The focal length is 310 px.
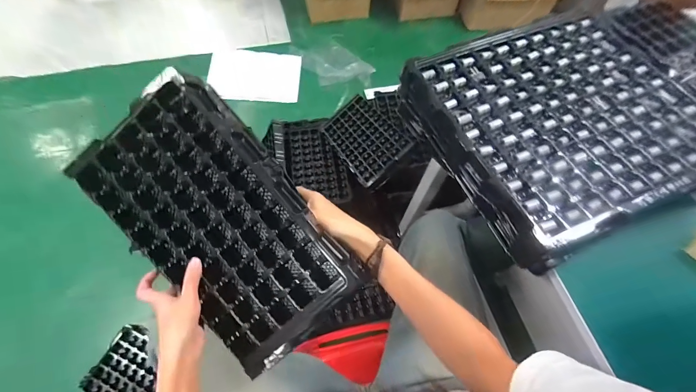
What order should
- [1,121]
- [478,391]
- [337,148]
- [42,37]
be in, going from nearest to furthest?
1. [478,391]
2. [337,148]
3. [1,121]
4. [42,37]

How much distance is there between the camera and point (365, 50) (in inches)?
64.01

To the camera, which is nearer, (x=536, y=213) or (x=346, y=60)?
(x=536, y=213)

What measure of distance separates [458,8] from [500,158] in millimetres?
1707

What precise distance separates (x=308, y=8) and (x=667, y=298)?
1793mm

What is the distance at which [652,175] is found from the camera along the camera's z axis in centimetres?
42.8

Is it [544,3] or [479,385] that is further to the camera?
[544,3]

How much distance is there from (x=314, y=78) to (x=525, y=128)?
133.6 centimetres

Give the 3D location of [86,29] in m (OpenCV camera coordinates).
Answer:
(-1.349, -0.861, 1.585)

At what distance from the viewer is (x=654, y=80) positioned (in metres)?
0.497

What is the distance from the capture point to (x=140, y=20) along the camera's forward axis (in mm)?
1681

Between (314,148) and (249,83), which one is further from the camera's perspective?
(249,83)

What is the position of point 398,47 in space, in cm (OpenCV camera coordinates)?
(26.2, -76.5, 157.9)

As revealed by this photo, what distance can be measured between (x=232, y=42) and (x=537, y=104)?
5.449ft

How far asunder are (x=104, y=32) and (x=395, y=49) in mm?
1539

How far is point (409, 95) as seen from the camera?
52.7cm

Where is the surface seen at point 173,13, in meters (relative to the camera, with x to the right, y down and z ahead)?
(-0.999, -1.045, 1.754)

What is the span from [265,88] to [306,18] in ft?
1.715

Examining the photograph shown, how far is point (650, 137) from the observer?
459mm

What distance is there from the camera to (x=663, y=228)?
0.508 meters

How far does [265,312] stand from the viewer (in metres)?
0.398

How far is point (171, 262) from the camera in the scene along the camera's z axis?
16.28 inches

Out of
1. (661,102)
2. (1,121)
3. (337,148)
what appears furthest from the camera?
(1,121)
